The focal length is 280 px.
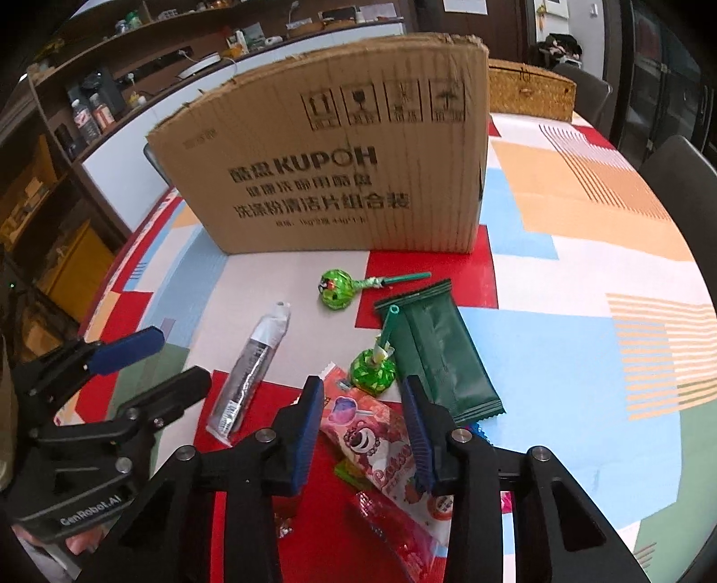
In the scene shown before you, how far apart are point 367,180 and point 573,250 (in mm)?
182

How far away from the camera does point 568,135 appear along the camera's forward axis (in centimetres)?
29.3

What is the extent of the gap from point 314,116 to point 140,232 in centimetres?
43.8

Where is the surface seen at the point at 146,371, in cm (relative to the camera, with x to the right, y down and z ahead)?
(-20.7, 6.0, 20.0)

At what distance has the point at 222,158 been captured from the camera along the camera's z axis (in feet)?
0.48

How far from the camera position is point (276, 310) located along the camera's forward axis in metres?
0.19

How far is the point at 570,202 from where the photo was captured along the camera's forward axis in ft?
0.70

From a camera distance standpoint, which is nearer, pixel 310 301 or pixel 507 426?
pixel 507 426

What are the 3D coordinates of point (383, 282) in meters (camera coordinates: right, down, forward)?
(0.014, -0.018, 0.186)

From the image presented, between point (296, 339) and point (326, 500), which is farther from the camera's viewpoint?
point (296, 339)

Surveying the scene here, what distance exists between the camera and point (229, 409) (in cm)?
15.1

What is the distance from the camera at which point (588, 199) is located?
21.1 centimetres

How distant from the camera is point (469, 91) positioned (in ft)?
0.30

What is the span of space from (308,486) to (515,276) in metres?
0.20

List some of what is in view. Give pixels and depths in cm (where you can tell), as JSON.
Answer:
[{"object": "dark green packet", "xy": [442, 354], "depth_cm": 15.2}, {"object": "pink strawberry-bear packet", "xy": [377, 440], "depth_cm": 11.8}, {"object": "green lollipop", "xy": [374, 370], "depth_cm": 14.4}, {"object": "woven basket", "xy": [531, 92]}, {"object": "colourful patchwork cloth", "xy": [560, 278], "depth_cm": 17.2}]

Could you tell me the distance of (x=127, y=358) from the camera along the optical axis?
12.5 centimetres

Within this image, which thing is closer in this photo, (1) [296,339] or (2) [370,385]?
(2) [370,385]

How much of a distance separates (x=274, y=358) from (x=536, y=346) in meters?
0.18
